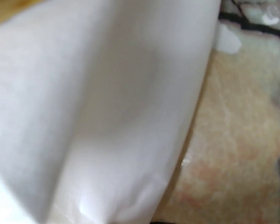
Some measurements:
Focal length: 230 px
<question>Find the depth of the spot at (152, 45). Reply in plain English.</question>
<answer>Close to 2.5 inches.</answer>
<question>Camera distance of the spot at (132, 87)? Reply in plain English.</question>
<answer>2.7 inches, roughly.</answer>
<question>Guess how far the spot at (92, 200) is from the lens. Reply in plain English.</question>
<answer>About 3.3 inches.</answer>
